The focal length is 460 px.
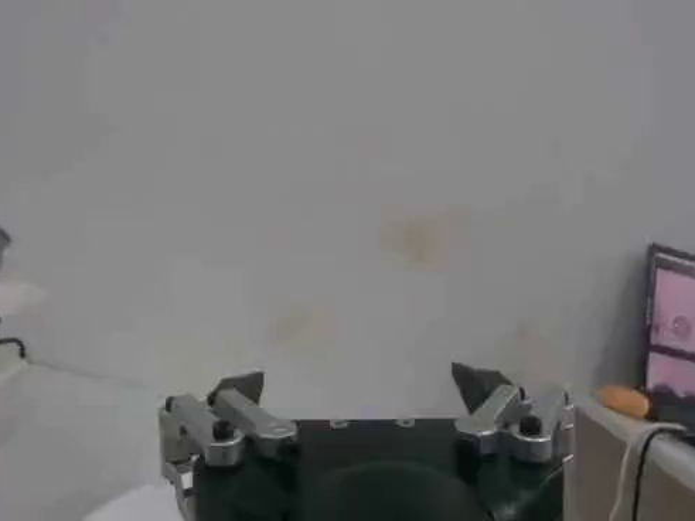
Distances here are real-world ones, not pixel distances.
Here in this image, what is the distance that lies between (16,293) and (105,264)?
0.329 meters

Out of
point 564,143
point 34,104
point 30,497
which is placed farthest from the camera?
point 564,143

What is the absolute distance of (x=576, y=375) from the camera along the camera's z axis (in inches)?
29.09

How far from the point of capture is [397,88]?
2.204ft

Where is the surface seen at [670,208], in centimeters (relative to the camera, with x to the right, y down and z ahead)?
(51.4, -8.2, 73.9)

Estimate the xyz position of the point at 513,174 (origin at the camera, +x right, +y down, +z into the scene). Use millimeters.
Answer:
(249, -129, 701)

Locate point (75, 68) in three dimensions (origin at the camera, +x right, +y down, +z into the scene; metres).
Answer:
(-0.375, -0.264, 0.625)

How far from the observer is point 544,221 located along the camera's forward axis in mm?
713

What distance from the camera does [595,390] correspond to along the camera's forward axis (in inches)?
29.40

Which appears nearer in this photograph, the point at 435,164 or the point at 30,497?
the point at 30,497

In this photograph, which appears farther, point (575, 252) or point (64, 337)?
point (575, 252)

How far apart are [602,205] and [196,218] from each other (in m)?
0.617

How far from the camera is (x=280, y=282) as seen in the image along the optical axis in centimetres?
67.8

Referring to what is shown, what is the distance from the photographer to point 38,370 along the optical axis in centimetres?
63.4

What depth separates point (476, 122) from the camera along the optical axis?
0.688 m

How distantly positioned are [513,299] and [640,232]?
0.234 m

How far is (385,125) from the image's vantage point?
67.4 cm

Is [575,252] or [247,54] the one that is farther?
[575,252]

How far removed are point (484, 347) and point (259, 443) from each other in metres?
0.644

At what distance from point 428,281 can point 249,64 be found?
1.326 ft

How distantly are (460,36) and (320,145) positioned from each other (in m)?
0.259

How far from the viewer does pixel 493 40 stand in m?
0.681

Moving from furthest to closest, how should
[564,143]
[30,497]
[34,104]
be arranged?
[564,143]
[34,104]
[30,497]
